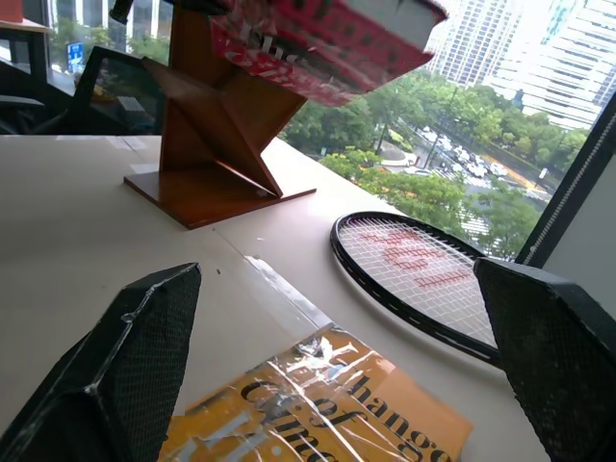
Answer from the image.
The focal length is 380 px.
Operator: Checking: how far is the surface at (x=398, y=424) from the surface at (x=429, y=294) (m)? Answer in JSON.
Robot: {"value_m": 0.205}
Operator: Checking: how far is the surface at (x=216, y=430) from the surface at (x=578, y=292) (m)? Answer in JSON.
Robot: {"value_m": 0.242}
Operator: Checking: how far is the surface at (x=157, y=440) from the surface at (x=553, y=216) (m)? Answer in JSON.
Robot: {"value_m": 0.757}
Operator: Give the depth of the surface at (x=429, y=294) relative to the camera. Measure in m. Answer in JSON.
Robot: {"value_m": 0.458}
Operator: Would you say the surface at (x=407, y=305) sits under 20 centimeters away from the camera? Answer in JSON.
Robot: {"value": false}
